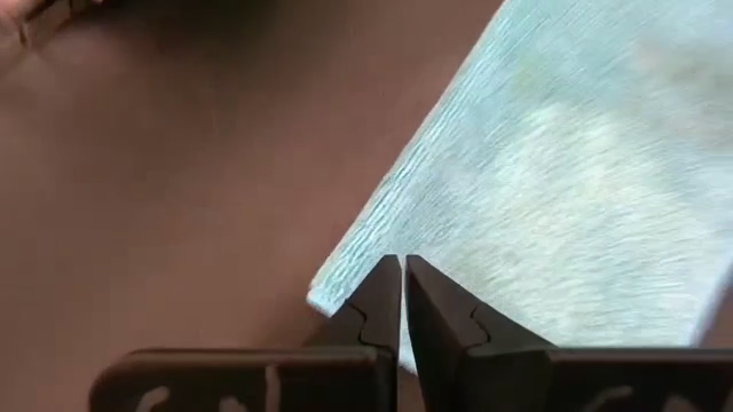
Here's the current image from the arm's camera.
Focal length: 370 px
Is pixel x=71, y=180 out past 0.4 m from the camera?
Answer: No
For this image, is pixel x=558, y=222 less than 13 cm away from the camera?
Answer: No
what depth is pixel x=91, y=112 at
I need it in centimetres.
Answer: 17.8
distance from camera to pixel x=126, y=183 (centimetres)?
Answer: 17.2
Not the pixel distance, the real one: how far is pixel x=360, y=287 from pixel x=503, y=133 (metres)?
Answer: 0.130
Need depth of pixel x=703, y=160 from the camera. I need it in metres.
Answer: 0.180
